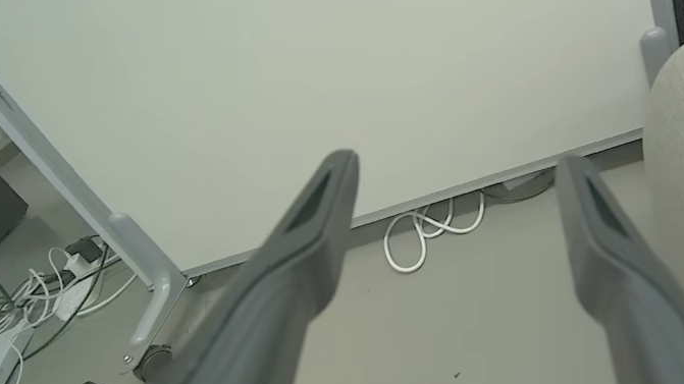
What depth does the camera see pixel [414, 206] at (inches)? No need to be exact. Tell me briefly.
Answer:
Relative to the camera, pixel [414, 206] sits at a depth of 34 in.
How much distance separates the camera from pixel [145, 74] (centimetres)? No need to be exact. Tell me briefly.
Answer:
Looking through the camera, pixel [145, 74] is about 81 cm away.
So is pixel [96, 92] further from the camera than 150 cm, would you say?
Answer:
No.
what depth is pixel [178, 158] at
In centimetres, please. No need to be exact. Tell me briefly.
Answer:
In this image, the depth of pixel [178, 158] is roughly 90 cm.
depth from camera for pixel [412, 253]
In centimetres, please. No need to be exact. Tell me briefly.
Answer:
Pixel [412, 253] is at a depth of 89 cm.
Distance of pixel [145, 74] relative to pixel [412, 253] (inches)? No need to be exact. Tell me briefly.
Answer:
The estimated distance from pixel [145, 74] to pixel [412, 253] is 20 in.
